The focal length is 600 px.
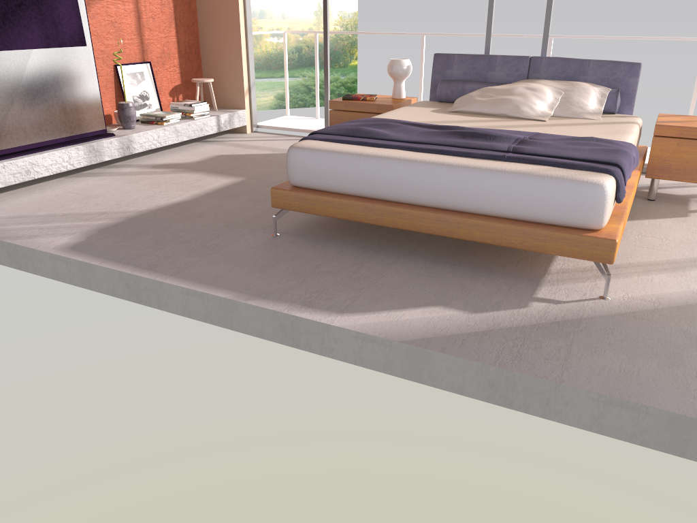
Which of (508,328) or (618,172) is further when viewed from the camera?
(618,172)

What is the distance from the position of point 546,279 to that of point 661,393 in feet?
3.37

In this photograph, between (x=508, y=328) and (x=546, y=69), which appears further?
(x=546, y=69)

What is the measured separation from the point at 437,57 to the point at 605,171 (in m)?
2.74

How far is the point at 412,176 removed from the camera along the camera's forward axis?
3.25 m

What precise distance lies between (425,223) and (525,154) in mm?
664

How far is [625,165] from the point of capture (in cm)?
312

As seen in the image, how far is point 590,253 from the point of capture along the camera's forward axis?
2.91 metres

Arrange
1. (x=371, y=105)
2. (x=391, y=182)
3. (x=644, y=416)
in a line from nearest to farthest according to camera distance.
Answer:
(x=644, y=416)
(x=391, y=182)
(x=371, y=105)

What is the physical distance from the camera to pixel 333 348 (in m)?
2.75

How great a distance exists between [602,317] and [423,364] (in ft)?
2.94

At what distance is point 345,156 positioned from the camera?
3.42 metres

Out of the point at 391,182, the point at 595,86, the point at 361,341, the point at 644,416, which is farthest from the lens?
the point at 595,86

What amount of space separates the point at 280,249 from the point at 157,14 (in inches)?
155

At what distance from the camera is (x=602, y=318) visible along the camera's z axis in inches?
109

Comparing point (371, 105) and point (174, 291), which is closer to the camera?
point (174, 291)

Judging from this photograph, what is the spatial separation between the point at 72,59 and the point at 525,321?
4.22 meters

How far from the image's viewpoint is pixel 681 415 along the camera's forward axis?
211 centimetres

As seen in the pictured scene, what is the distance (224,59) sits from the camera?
265 inches

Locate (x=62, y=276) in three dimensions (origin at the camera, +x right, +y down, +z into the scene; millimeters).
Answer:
(-1673, 90, 3528)

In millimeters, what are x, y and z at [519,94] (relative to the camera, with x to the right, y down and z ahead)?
(1287, -1257, 4539)

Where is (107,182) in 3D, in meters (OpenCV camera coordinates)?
(-1.98, -0.65, 4.96)

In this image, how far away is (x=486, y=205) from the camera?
10.2 feet
